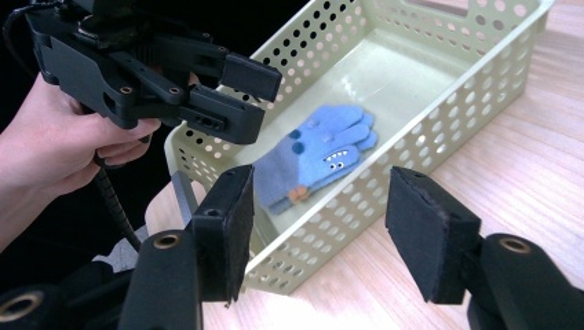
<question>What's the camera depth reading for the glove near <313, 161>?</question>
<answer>About 29.0 centimetres.</answer>
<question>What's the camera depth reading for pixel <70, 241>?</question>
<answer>About 118.6 centimetres.</answer>
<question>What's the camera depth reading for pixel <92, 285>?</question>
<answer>About 35.7 centimetres.</answer>
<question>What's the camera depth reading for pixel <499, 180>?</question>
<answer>About 22.1 centimetres.</answer>
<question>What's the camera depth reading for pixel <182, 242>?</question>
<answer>About 6.7 centimetres.</answer>
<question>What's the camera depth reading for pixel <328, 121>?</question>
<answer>About 31.1 centimetres.</answer>
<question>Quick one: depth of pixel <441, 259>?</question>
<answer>About 7.1 centimetres.</answer>
